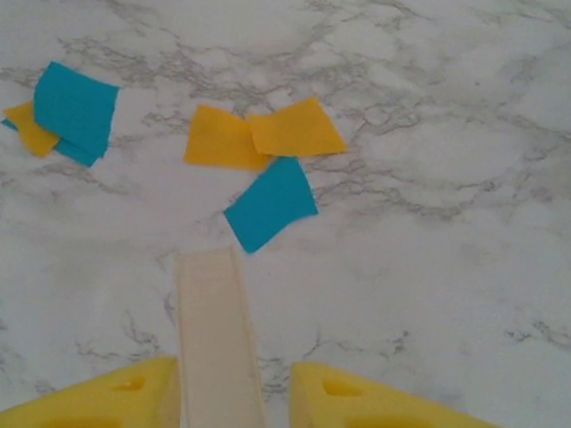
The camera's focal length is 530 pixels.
Query: Estimate the distance from the camera to the paper scraps located at column 246, row 137.
(a) 0.375 meters
(b) 0.192 meters
Result: (a) 0.375 meters
Query: Estimate the distance from the camera to the cream handle located at column 212, row 352.
(a) 0.176 meters
(b) 0.094 meters
(c) 0.327 meters
(d) 0.051 meters
Result: (b) 0.094 meters
Query: Estimate the distance from the camera to the table located at column 448, row 258.
(a) 0.201 meters
(b) 0.361 meters
(c) 0.112 meters
(d) 0.063 meters
Result: (b) 0.361 meters
Query: Estimate the distance from the camera to the surface at column 167, row 200.
(a) 0.345 meters
(b) 0.092 meters
(c) 0.142 meters
(d) 0.222 meters
Result: (a) 0.345 meters
Query: Estimate the distance from the camera to the surface at column 515, row 117.
(a) 0.201 meters
(b) 0.424 meters
(c) 0.045 meters
(d) 0.096 meters
Result: (b) 0.424 meters
Query: Estimate the distance from the camera to the surface at column 360, row 110.
(a) 0.273 meters
(b) 0.403 meters
Result: (b) 0.403 meters
Query: the depth at the surface at column 487, row 342?
(a) 0.090 meters
(b) 0.175 meters
(c) 0.046 meters
(d) 0.340 meters
Result: (d) 0.340 meters
